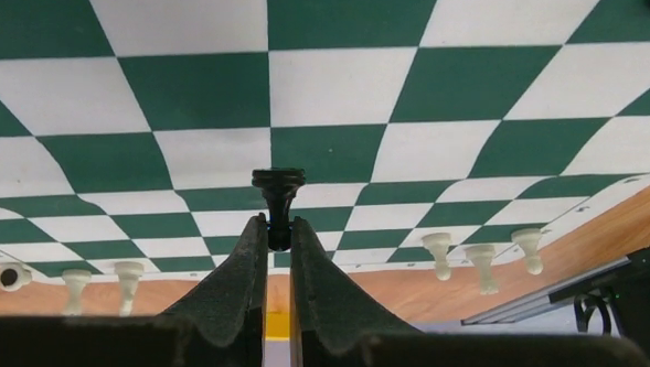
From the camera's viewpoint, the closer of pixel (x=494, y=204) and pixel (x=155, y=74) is pixel (x=155, y=74).
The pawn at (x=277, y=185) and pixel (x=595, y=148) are 0.12 m apart.
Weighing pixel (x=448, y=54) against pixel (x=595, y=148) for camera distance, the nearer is pixel (x=448, y=54).
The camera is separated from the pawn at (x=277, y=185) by 0.14 m.
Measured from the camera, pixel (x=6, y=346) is 0.03 m away.
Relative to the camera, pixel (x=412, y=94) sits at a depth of 0.14 m.
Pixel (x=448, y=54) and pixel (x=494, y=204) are 0.13 m apart.
